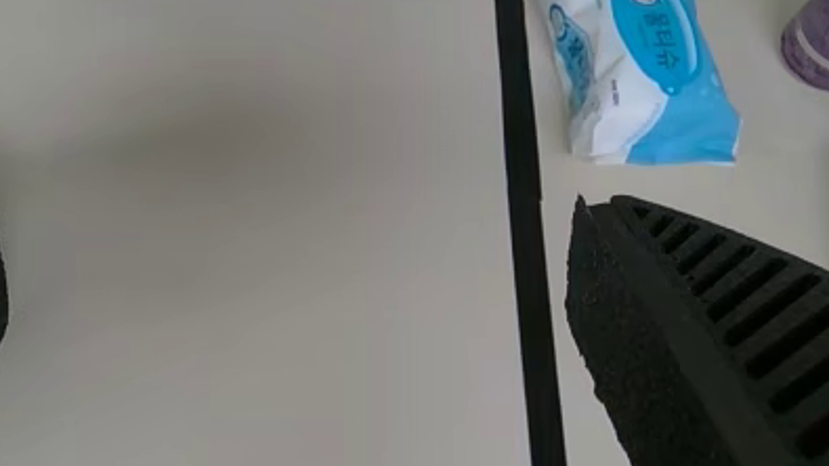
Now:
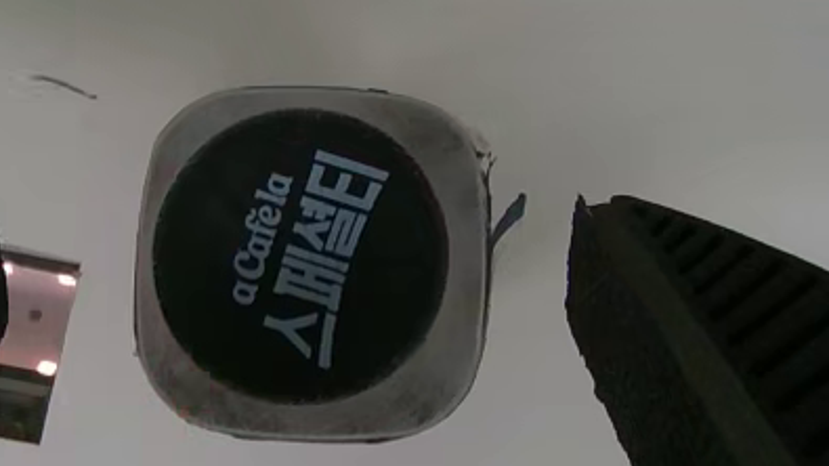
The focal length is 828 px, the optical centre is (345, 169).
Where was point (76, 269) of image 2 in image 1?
out of view
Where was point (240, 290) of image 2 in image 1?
out of view
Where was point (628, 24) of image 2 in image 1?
[130, 151]
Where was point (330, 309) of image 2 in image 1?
out of view
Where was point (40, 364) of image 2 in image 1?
out of view
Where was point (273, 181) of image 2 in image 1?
out of view
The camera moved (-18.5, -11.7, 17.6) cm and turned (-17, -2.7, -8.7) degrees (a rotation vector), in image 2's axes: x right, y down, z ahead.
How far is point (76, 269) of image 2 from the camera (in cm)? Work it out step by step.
Same point in image 1: out of view, so can't triangulate
Depth by eye: about 26.8 cm
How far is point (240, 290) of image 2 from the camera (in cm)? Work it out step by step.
Same point in image 1: out of view, so can't triangulate
Depth by eye: about 10.6 cm
